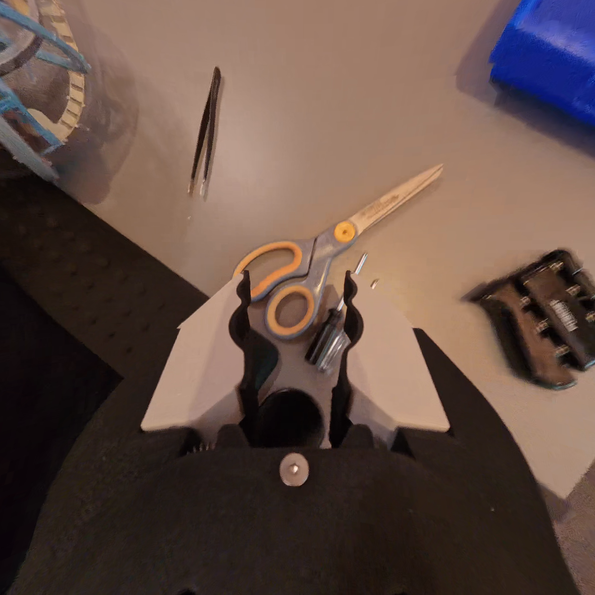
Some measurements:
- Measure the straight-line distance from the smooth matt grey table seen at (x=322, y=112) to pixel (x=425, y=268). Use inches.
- Straight line: 6.6 inches.
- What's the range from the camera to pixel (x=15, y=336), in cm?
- The camera is 21.1 centimetres from pixel (x=15, y=336).
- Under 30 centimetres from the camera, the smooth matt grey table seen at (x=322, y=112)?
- Yes
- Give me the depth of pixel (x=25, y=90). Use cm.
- Depth: 18.1 centimetres.
